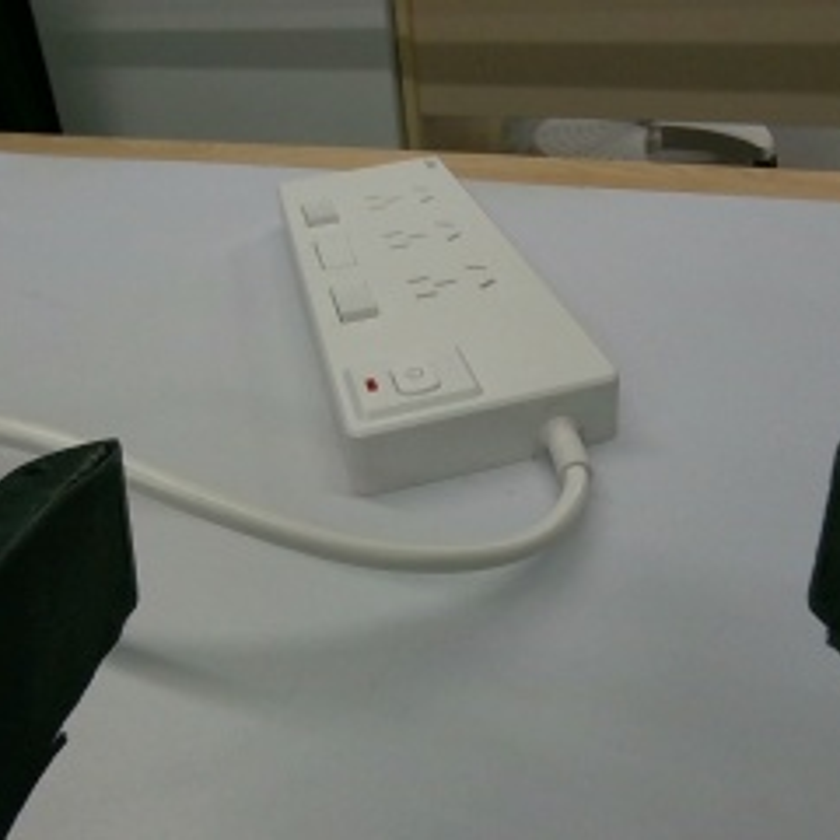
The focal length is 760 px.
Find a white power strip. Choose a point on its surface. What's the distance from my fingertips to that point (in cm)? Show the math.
Where the fingertips would meet: pixel (460, 478), depth ≈ 11.2 cm
White power strip: pixel (460, 358), depth ≈ 24.4 cm
Ahead = object depth − fingertip depth = 24.4 − 11.2 = 13.2 cm
Right of the fingertips ≈ 1.0 cm
Down from the fingertips ≈ -2.8 cm
Straight-line distance = √(ahead² + right² + down²) = √(13.2² + 1.0² + (-2.8)²) = 13.5 cm
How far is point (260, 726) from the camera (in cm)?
17.8
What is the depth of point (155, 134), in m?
1.79
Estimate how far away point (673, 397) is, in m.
0.26
